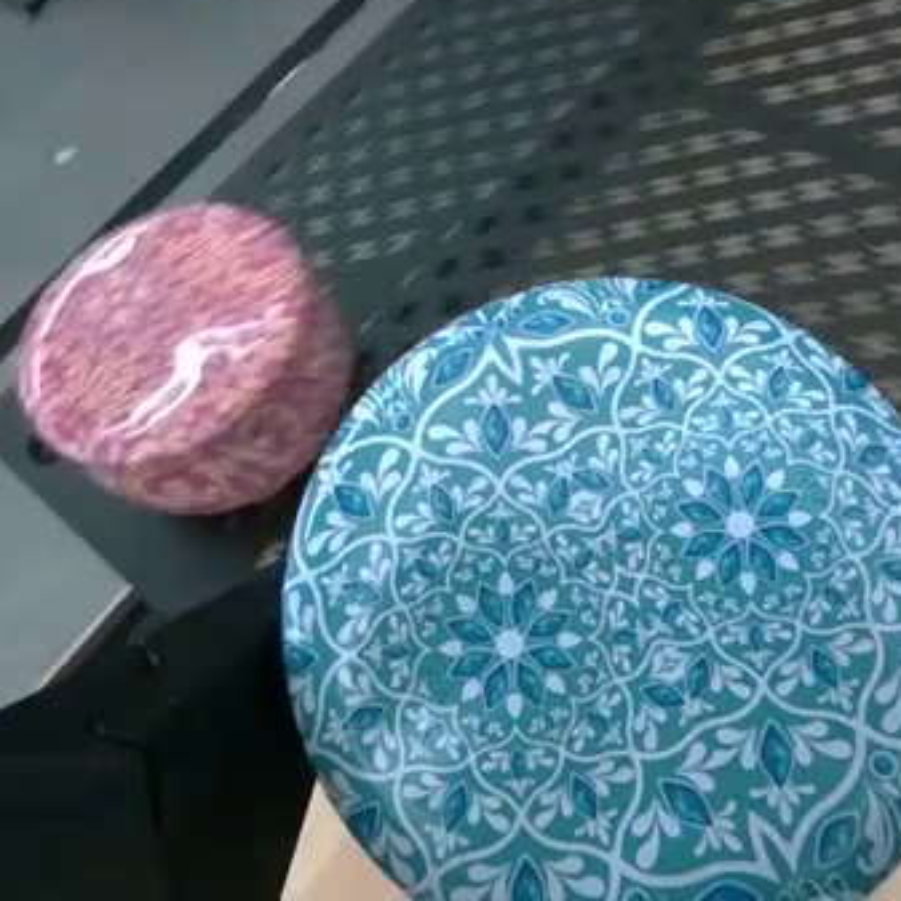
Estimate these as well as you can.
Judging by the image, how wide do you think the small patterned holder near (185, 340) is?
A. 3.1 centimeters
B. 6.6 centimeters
B. 6.6 centimeters
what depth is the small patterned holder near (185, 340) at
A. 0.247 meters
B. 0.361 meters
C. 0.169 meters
C. 0.169 meters
